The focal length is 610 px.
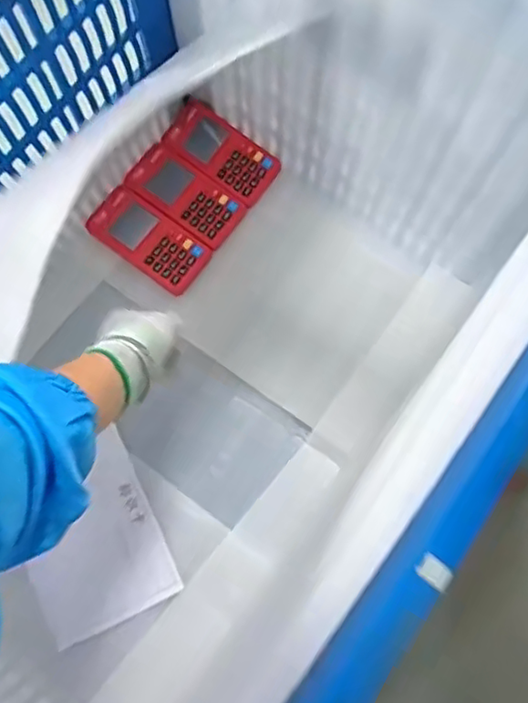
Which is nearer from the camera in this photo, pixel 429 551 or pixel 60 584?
pixel 429 551

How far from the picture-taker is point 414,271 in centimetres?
72.1

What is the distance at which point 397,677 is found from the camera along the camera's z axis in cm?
109.6

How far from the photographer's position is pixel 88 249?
0.719m

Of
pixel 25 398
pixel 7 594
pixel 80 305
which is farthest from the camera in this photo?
pixel 80 305

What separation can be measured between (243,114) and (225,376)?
12.38 inches

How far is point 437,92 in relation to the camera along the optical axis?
0.501 meters

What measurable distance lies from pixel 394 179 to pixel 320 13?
196 millimetres

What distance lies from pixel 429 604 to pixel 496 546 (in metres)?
0.939

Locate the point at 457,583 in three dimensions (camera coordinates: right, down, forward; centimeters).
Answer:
(36.2, 43.4, 112.2)

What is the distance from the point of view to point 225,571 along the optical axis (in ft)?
2.142

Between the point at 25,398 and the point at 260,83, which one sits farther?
the point at 260,83

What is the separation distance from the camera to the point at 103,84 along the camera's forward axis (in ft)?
2.054

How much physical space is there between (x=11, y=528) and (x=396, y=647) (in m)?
0.219

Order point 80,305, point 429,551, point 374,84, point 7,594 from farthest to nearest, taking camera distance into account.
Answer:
point 80,305, point 7,594, point 374,84, point 429,551

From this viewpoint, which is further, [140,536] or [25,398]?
[140,536]

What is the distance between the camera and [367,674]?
0.279 metres

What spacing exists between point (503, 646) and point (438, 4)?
3.384 ft

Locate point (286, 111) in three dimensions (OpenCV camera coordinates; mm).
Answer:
(26, -263, 683)

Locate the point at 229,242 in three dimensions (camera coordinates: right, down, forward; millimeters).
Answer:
(-41, -130, 740)

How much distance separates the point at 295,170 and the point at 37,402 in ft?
1.585

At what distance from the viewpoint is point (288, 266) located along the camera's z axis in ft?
2.417

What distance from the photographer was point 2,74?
52.1 cm
